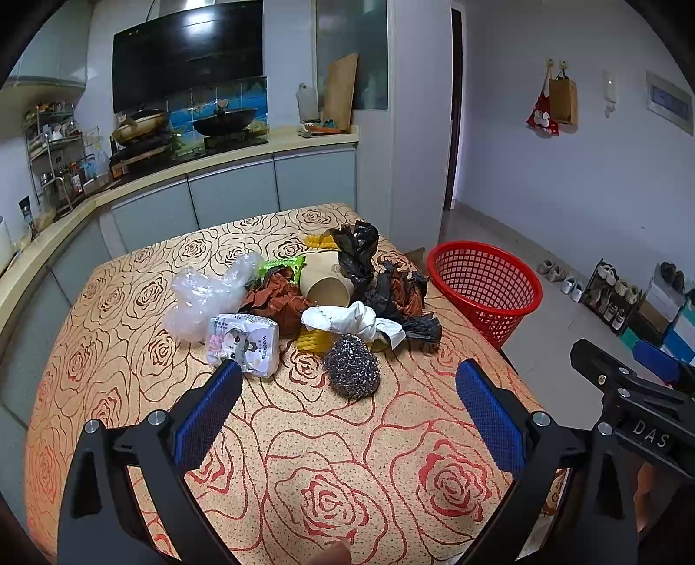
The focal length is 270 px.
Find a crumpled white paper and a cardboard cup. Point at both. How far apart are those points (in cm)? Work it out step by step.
Crumpled white paper: at (348, 320), depth: about 23.5 cm
Cardboard cup: at (323, 279), depth: about 28.9 cm
Offset across the image: about 4.6 cm
Depth offset = 28.9 - 23.5 = 5.4 cm
Straight-line distance = sqrt(offset across the image^2 + depth offset^2) = sqrt(4.6^2 + 5.4^2) = 7.1 cm
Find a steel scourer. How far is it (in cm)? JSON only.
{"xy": [351, 367], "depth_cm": 21.2}
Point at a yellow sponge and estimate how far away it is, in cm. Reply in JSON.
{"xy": [313, 338], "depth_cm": 27.0}
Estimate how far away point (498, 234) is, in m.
1.98
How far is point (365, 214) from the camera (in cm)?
123.6
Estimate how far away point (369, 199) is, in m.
1.16
